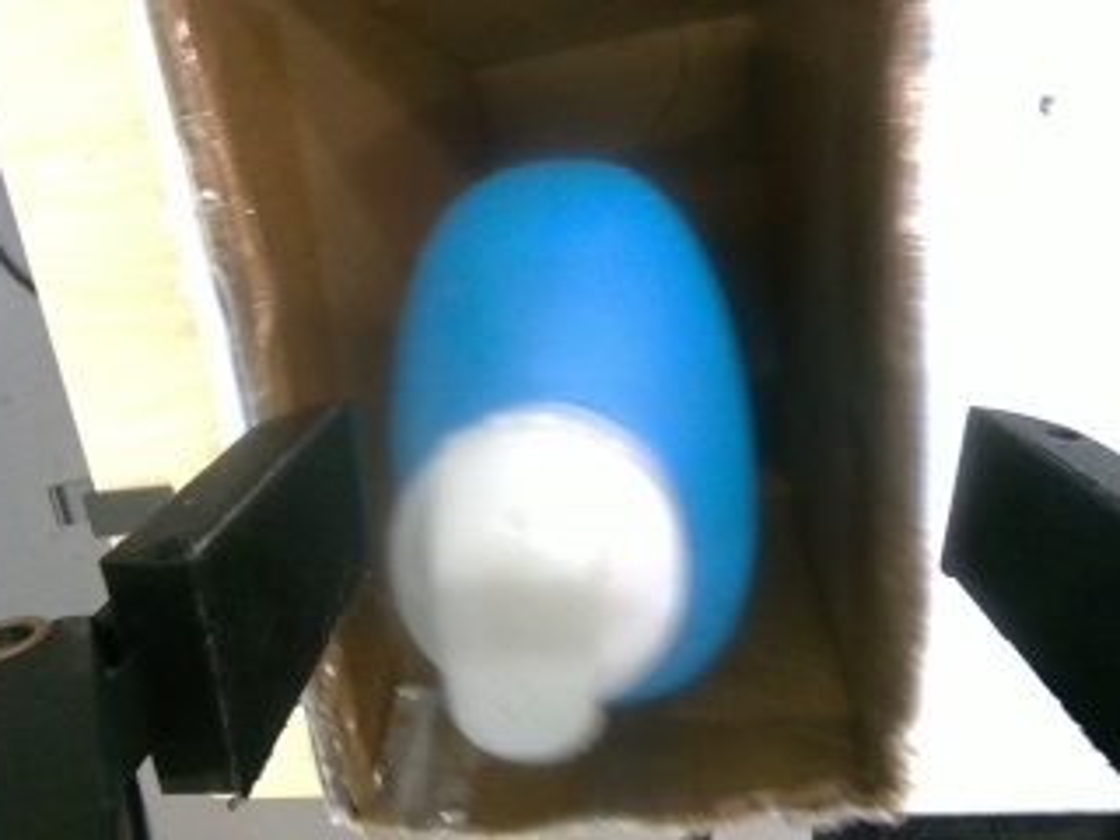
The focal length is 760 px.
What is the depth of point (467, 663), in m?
0.10
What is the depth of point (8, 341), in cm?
105.8
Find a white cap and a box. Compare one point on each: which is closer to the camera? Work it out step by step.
White cap: pixel (537, 540), depth ≈ 9.1 cm
Box: pixel (351, 103), depth ≈ 15.1 cm
Depths: 9.1 < 15.1
Closer to the camera: white cap
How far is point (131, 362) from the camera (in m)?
0.32
